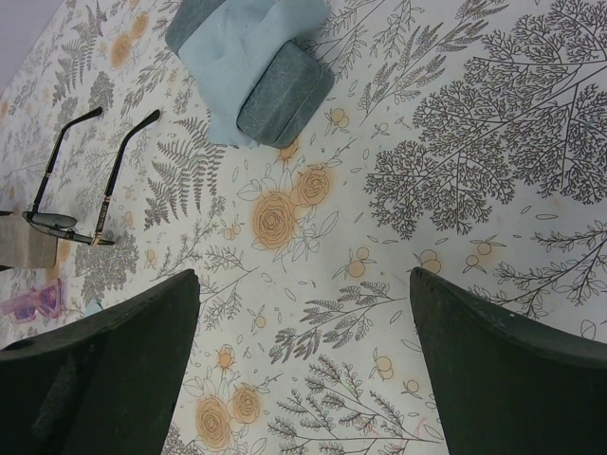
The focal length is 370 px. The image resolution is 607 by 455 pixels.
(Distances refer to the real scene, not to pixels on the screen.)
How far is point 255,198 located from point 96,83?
0.314 m

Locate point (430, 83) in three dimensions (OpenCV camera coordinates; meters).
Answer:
(0.074, -0.090, 0.224)

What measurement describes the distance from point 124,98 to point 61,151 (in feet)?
0.498

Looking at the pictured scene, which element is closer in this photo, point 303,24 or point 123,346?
point 123,346

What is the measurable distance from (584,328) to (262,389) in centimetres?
20.6

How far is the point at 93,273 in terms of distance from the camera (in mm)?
420

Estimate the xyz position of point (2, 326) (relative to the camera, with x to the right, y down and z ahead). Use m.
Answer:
(-0.459, 0.143, 0.553)

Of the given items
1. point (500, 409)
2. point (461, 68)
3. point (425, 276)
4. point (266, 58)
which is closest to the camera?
point (500, 409)

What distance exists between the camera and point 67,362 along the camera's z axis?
0.223 ft

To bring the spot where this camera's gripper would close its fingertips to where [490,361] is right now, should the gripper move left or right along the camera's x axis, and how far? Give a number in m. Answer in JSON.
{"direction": "right", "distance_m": 0.044}

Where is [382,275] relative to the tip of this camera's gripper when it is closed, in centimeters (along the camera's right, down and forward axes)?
(4.9, 0.8, 8.2)

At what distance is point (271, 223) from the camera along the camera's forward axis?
0.929 ft

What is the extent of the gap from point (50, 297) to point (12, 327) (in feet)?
0.472

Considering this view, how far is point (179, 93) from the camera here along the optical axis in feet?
1.178

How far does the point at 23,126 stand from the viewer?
57.2cm

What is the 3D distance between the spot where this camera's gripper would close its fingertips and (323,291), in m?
0.107

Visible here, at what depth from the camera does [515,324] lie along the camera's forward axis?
87 millimetres

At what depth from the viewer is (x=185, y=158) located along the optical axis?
346 mm

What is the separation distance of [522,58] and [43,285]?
1.861 feet

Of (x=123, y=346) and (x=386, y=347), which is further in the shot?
(x=386, y=347)

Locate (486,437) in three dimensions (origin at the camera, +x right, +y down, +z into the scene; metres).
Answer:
(0.042, 0.049, 0.087)

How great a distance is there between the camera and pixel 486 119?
205 millimetres

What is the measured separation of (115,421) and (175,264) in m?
0.268

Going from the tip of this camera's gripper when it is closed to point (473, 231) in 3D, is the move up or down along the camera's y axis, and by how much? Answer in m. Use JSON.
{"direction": "up", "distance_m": 0.019}

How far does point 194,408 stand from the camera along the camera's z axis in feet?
1.026

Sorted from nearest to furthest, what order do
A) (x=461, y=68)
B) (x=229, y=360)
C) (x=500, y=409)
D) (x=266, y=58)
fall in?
(x=500, y=409), (x=461, y=68), (x=266, y=58), (x=229, y=360)

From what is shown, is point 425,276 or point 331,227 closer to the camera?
point 425,276
